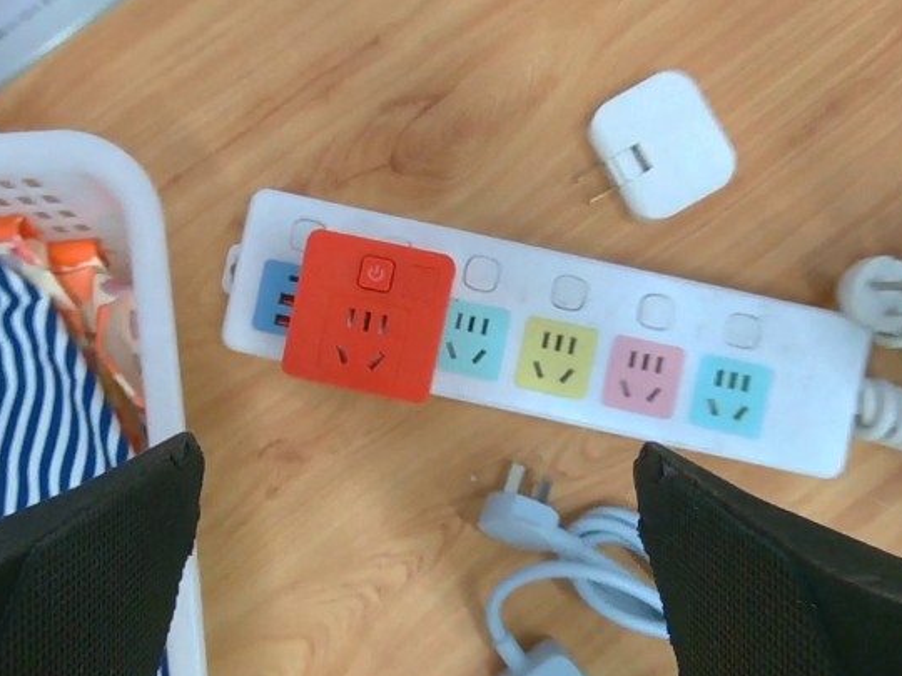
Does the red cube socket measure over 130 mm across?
Nope
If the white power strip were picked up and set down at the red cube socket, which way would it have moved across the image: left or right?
Left
